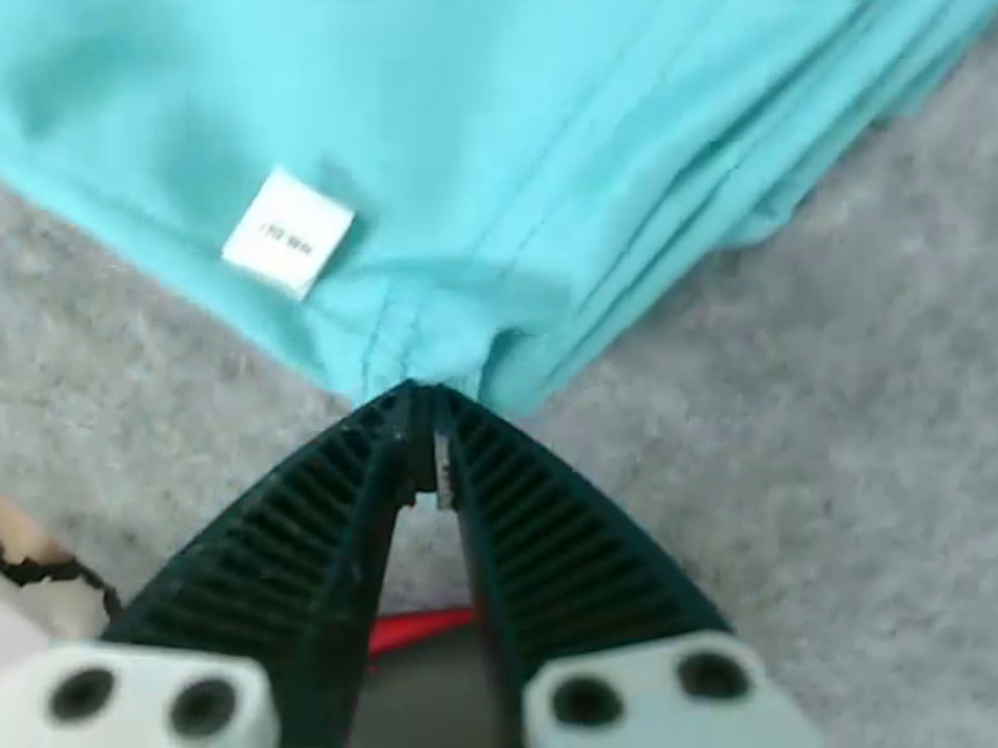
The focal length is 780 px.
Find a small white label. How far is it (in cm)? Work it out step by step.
Pixel: (286, 231)
Edge pixels: (246, 210), (329, 259)
Size in the image = √((329 - 246)² + (259 - 210)²) = 96 px
Real size ≈ 1.9 cm
Depth = focal length · real size / size in the image = 780 · 1.9 / 96 = 15.4 cm
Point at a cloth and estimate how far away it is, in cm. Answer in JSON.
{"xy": [480, 76], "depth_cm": 13.3}
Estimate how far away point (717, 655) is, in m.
0.077
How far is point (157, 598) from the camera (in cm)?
8.8
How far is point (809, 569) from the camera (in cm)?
18.9
